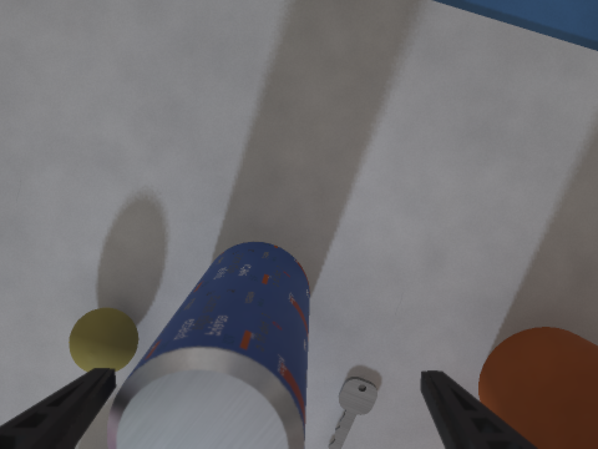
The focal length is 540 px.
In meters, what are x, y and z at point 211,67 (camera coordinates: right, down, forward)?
(-0.041, -0.073, 0.251)

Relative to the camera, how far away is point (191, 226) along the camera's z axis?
265mm

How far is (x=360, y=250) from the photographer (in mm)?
265

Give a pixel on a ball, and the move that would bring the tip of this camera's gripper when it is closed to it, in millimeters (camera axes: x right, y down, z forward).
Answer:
(104, 339), offset (-81, 9, 93)

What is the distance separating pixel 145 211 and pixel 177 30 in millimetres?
87

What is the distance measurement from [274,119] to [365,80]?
0.151 ft

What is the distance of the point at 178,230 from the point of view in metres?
0.266

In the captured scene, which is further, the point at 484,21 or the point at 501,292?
the point at 501,292

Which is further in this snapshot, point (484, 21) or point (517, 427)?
point (484, 21)

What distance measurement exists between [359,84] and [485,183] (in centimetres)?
7.6

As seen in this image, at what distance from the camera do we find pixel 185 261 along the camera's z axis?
0.268 metres

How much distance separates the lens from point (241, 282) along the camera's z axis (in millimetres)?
194

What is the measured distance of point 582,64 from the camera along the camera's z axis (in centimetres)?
24.5

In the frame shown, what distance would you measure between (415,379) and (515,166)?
11.7 cm

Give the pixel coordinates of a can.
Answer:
(224, 362)

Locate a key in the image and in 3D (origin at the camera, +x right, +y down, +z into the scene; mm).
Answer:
(353, 405), at (28, 93, 277)

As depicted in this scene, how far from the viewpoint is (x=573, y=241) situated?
26.1 cm

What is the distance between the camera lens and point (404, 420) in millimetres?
281

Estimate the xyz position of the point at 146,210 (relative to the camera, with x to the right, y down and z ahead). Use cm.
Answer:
(-7.5, -0.7, 26.4)

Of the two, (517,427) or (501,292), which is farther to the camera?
(501,292)
